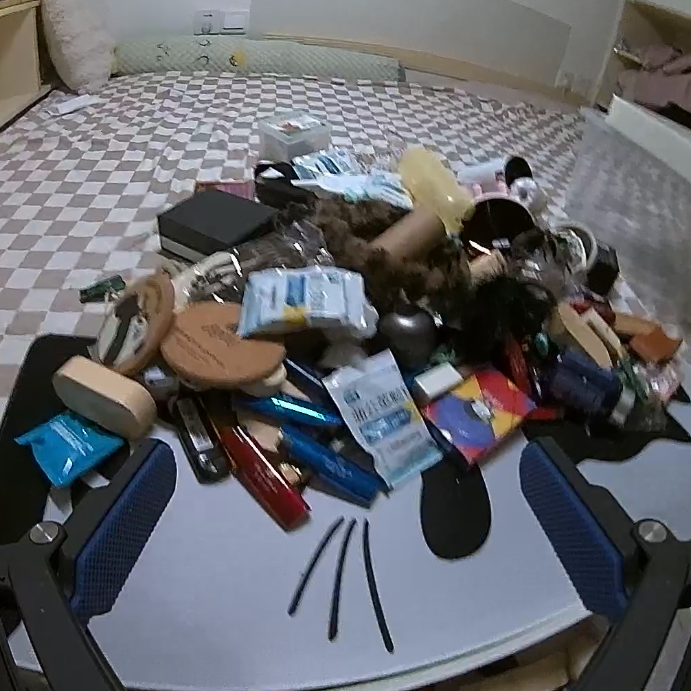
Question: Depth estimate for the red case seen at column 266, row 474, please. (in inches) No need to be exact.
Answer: About 11 in.

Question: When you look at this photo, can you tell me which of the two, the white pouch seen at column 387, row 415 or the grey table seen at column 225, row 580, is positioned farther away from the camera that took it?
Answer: The white pouch.

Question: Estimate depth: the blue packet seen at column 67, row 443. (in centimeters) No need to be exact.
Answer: About 25 cm.

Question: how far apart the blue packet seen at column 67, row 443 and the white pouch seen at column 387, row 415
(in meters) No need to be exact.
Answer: About 0.24 m.

